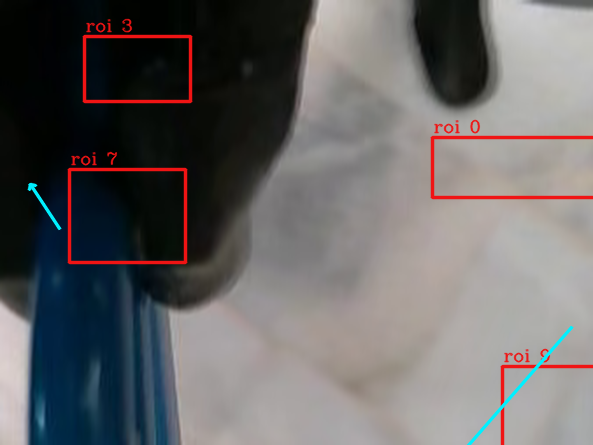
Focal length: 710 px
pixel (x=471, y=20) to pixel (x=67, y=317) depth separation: 58.4 cm
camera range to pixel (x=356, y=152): 67.9 cm
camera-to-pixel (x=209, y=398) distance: 65.8 cm
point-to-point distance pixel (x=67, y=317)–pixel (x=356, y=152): 62.6 cm
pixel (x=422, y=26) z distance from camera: 66.1 cm
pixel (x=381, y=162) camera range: 68.5 cm
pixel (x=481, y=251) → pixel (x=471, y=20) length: 21.8 cm
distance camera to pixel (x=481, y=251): 71.3 cm
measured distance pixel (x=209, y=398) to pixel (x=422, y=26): 39.3 cm
